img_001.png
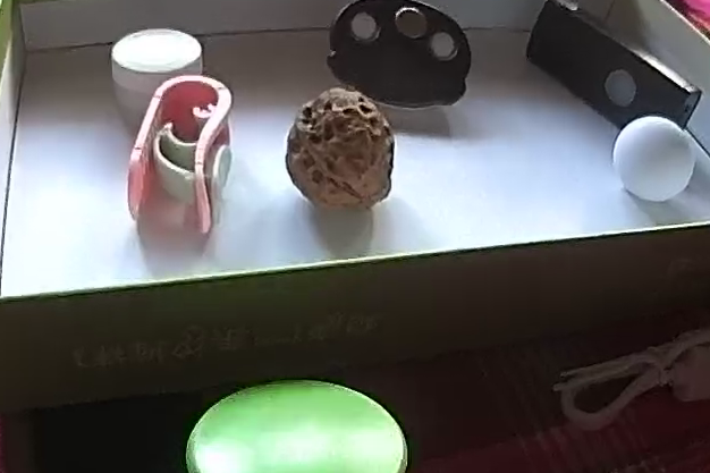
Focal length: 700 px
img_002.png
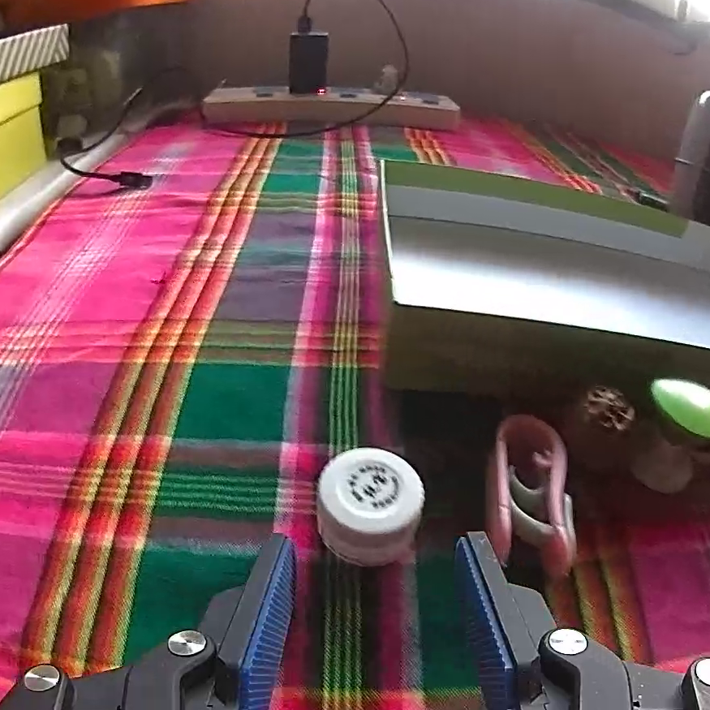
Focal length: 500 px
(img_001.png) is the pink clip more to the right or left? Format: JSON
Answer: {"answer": "left"}
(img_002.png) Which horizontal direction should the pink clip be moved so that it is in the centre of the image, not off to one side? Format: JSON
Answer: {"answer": "left"}
